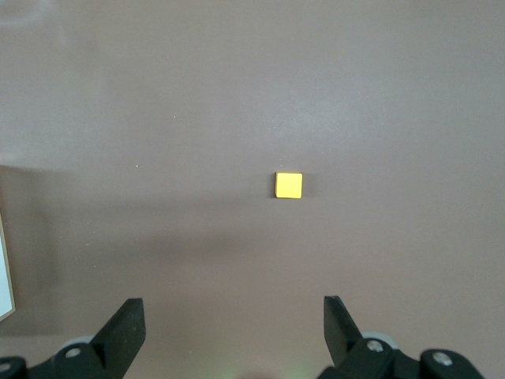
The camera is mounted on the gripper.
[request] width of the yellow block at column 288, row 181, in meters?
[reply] 0.054 meters.
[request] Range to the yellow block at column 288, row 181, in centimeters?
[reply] 63.4 centimeters.
